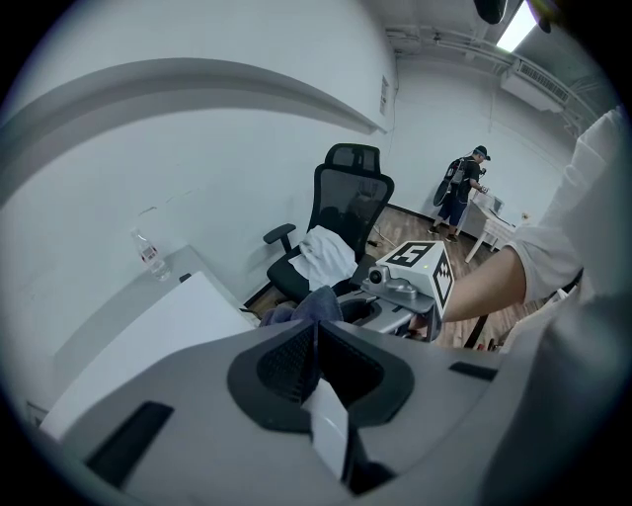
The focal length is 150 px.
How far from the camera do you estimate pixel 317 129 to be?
1019 mm

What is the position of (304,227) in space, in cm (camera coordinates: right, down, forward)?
(-10.2, -22.7, 141.4)

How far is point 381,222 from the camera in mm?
2433

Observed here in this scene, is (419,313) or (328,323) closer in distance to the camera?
(328,323)

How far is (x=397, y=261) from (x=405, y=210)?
343.1cm

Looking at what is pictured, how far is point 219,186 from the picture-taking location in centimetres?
62.7

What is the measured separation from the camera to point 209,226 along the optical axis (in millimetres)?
665

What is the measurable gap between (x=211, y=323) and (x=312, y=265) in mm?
815

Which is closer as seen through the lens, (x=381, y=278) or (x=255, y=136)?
(x=381, y=278)

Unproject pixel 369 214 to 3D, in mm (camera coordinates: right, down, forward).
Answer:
(331, -222, 862)

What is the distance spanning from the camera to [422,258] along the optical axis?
145mm

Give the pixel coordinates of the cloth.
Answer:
(316, 305)

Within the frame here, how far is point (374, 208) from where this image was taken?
0.837 meters

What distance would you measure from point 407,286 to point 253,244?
0.978 meters

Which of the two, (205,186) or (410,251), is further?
(205,186)

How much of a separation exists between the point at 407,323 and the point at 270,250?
3.631 ft

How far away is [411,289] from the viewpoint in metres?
0.141

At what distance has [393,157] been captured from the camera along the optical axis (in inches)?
97.36
